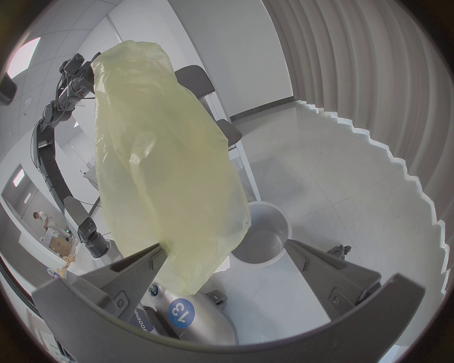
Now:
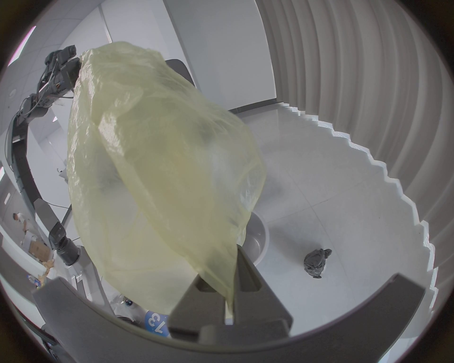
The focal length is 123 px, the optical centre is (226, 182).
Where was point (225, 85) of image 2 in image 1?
[242, 86]
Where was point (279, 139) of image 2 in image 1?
[299, 138]
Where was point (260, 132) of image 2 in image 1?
[280, 132]
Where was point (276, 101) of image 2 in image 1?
[293, 98]
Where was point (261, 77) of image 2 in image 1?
[276, 76]
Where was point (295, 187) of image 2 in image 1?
[316, 186]
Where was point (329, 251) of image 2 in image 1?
[349, 247]
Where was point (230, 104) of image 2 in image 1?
[247, 105]
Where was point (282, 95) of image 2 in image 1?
[299, 93]
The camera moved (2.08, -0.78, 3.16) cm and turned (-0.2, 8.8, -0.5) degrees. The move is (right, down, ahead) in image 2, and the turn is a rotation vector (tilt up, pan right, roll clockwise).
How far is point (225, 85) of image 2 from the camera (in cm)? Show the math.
In image 1: (242, 86)
Lens distortion: too large to triangulate
Depth ≈ 150.6 cm
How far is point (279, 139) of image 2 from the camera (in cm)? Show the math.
In image 1: (299, 138)
Lens distortion: too large to triangulate
Depth ≈ 104.2 cm
